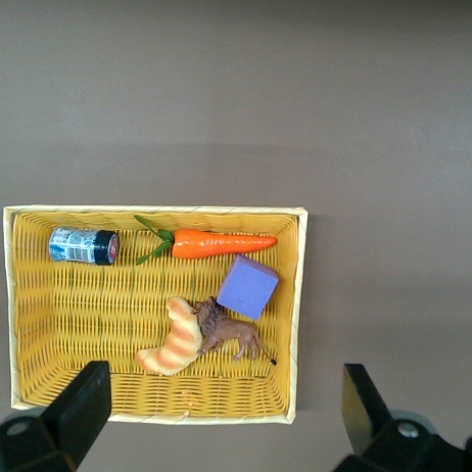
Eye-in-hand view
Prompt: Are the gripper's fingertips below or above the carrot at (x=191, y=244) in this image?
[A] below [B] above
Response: A

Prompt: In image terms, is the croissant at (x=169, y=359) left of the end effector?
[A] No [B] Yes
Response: B

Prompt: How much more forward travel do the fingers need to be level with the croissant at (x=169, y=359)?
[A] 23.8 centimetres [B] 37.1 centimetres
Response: B

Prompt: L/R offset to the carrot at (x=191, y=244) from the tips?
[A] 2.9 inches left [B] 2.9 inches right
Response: A

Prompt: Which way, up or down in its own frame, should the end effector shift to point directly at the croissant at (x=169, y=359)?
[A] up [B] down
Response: B

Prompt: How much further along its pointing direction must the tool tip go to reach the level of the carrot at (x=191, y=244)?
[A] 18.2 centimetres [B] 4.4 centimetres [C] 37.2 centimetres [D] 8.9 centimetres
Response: C

